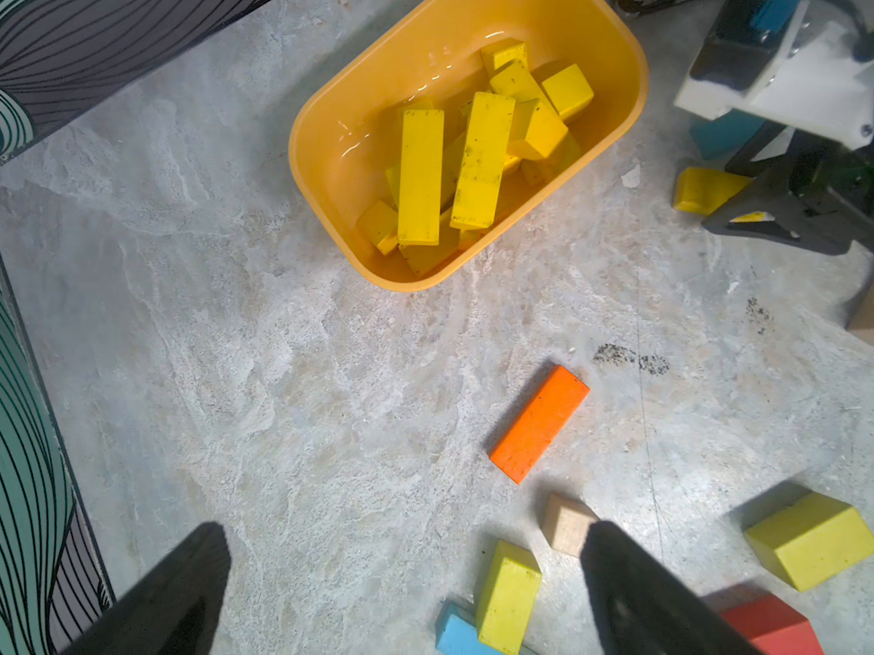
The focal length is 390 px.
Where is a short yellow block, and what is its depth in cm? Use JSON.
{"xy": [813, 538], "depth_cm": 25.8}
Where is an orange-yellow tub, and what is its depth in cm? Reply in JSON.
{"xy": [536, 2], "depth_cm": 30.7}
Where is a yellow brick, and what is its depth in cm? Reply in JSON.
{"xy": [505, 605], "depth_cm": 27.4}
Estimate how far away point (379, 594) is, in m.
0.312
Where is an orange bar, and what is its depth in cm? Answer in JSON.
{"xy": [563, 391], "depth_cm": 29.8}
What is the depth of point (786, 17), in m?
0.201
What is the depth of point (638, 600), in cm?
7.4
